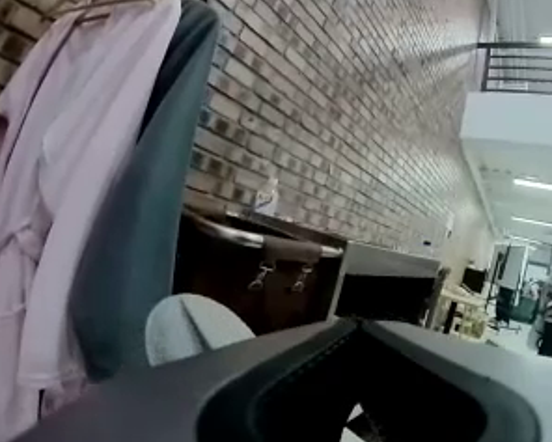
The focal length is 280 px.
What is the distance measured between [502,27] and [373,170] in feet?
14.72

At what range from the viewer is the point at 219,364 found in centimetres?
8.2

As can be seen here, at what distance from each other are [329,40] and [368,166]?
711mm

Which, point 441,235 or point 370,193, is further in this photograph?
point 441,235

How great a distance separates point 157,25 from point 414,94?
1867 millimetres

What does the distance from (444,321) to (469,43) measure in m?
3.53

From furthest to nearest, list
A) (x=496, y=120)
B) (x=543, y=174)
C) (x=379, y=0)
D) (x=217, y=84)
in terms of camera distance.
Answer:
(x=543, y=174)
(x=496, y=120)
(x=379, y=0)
(x=217, y=84)

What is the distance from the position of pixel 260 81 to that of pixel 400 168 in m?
1.23

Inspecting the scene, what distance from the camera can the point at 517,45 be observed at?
2248 millimetres

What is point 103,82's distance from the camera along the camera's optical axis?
0.30m

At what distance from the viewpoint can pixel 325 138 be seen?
118.6 centimetres

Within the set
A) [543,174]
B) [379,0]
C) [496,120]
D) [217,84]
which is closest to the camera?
[217,84]

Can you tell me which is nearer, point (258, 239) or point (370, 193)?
point (258, 239)

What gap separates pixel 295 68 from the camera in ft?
3.23

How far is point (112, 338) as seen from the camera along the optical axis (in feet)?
1.07

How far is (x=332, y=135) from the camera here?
1217 millimetres

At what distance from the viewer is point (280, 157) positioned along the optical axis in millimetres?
1053

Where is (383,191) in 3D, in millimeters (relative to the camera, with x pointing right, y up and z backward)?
(658, 181, -1648)

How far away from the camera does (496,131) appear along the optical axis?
7.558ft

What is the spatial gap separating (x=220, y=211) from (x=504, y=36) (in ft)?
17.56

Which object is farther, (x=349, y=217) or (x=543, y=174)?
(x=543, y=174)

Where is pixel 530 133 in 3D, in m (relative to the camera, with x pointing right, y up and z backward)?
(2.579, 0.876, -2.034)

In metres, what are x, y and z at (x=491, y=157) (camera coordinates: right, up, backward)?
(2.711, 0.780, -2.829)
